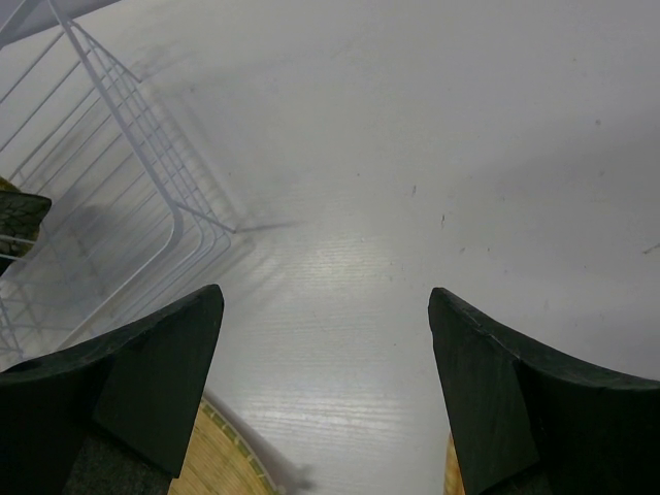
1. Which is nearer to the camera, would you say: the spot at <596, 291> or the spot at <451, 370>?
spot at <451, 370>
2. Please tell me the depth of the spot at <343, 446> as seen from the camera. Report lengths in mm. Number only.
348
3. Is the gap between the camera and the spot at <268, 393> smaller than 200mm? Answer yes or no.
no
4. camera to the spot at <52, 411> distance pls
Report lengths in mm. Number only.
63
5. From where this photo was taken, how far away is the spot at <535, 35>? Report lengths in mm. Number only.
325
6. Please give distance of the spot at <451, 370> from the spot at <535, 35>. Report lengths in mm. Number only.
319
7. What's the distance to the spot at <584, 32> from the camera position? Report lengths in mm. Number only.
312
